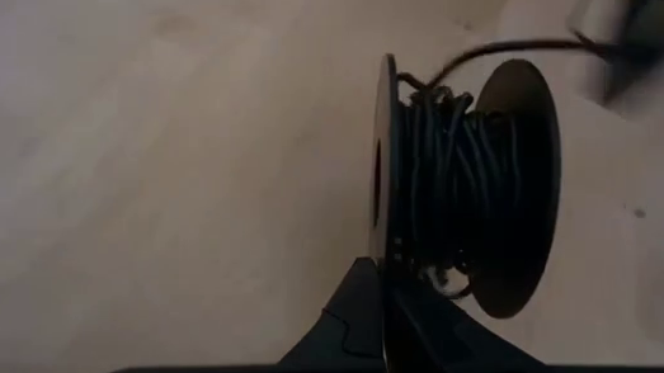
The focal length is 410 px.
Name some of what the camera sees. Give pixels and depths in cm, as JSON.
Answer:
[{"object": "small round black puck", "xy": [469, 183], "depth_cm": 10.1}]

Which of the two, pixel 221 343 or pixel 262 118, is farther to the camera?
pixel 262 118

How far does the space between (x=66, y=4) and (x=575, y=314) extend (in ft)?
0.730

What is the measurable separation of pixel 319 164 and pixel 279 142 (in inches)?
0.65

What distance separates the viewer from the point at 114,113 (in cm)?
14.1

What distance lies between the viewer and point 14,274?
11.2cm

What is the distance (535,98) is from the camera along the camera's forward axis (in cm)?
10.4

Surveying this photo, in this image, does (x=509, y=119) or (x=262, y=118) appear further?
(x=262, y=118)

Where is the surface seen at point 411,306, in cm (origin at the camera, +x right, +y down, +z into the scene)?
(1.5, 2.3, 7.6)

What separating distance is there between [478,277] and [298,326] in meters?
0.055

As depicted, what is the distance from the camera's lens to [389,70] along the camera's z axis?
11.1 centimetres

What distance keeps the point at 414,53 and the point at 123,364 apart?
167 mm

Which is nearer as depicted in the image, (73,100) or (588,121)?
(73,100)

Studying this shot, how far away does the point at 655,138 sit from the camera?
0.689ft

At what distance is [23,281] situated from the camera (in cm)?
11.2

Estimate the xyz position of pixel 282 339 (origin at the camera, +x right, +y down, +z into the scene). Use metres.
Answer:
(-0.015, 0.046, 0.121)

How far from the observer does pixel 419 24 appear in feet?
0.667

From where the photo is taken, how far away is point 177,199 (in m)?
0.133
